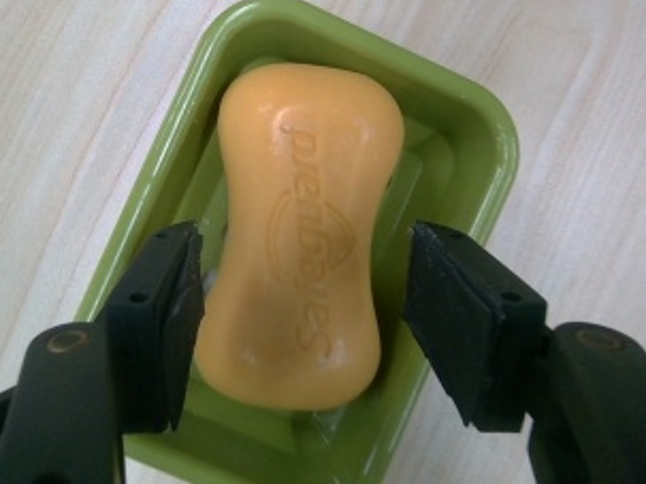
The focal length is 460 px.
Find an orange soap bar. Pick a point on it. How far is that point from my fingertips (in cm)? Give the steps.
Where the fingertips would meet: at (299, 259), depth ≈ 11.4 cm
Orange soap bar: at (303, 229), depth ≈ 9.6 cm
Ahead = object depth - fingertip depth = 9.6 - 11.4 = -1.8 cm
Right of the fingertips ≈ -0.1 cm
Down from the fingertips ≈ -0.7 cm
Straight-line distance = √(ahead² + right² + down²) = √((-1.8)² + (-0.1)² + (-0.7)²) = 1.9 cm
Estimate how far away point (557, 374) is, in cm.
6.4
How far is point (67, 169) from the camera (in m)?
0.154
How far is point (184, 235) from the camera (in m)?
0.094
